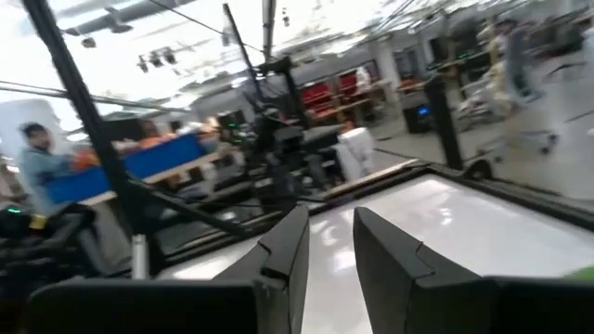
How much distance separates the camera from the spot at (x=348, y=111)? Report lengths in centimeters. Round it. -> roughly 464 cm
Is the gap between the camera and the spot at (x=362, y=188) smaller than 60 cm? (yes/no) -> no
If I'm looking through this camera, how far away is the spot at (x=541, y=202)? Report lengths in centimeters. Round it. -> roughly 46 cm
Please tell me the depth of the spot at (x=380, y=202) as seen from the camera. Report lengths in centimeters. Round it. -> roughly 71 cm
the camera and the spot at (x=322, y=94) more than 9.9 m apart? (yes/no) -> no
